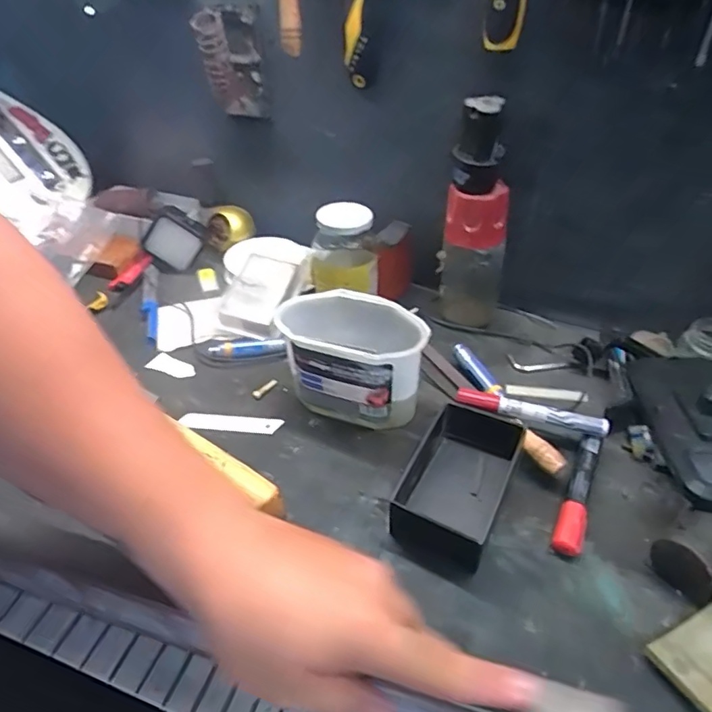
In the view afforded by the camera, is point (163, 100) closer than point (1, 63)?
Yes

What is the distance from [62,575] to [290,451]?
0.216m

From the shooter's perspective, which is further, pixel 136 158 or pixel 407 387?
pixel 136 158

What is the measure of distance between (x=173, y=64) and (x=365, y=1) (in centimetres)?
27.9

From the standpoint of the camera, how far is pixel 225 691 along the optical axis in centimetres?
32.3

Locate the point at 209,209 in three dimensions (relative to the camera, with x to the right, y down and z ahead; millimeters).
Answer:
(-218, -219, 797)

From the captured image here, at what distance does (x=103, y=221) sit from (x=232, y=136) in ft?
0.760

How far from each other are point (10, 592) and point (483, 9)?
0.608 meters

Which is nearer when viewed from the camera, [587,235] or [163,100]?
[587,235]

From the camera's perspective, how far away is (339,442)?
1.713ft

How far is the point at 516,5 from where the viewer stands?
1.564ft

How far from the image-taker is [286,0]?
547mm

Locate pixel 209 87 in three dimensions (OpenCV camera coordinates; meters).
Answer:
(-0.185, -0.340, 0.679)

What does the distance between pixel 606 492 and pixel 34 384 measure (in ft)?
1.424

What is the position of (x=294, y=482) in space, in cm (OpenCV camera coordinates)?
(-5.5, 11.4, 48.3)

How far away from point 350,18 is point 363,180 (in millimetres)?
177

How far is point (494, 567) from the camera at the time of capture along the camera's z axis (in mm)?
411

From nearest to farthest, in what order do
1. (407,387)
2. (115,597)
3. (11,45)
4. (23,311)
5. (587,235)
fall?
(23,311) → (115,597) → (407,387) → (587,235) → (11,45)

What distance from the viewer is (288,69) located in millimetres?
623

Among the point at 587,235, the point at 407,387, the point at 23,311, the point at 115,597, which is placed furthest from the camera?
the point at 587,235

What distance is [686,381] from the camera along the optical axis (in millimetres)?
520

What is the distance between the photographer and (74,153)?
0.829 metres

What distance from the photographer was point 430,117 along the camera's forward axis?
0.545 m
